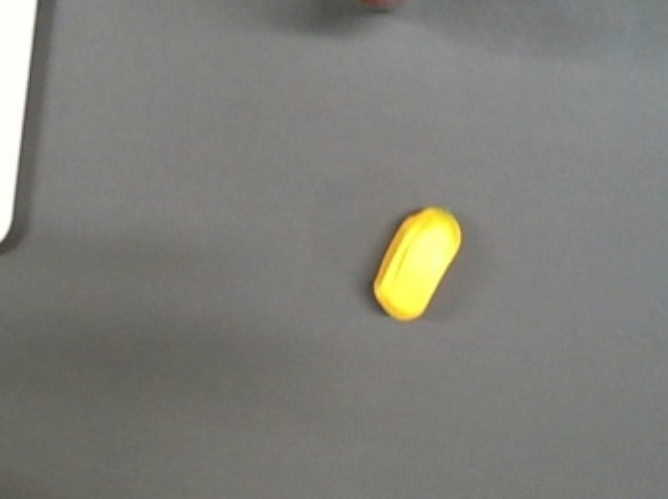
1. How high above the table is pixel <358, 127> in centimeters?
0.0
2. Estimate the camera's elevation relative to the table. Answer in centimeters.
54.7
